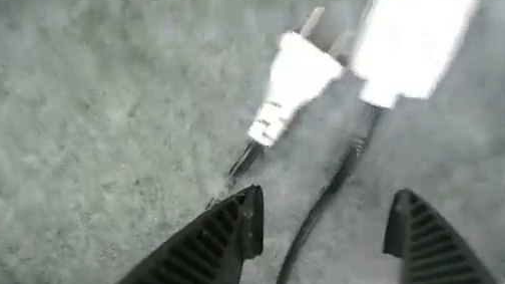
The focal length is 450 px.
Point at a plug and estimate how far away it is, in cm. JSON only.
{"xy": [297, 73], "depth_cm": 16.5}
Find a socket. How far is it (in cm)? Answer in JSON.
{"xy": [418, 18], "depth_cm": 15.3}
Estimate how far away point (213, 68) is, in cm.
16.6
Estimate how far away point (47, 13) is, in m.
0.156
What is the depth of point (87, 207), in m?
0.173
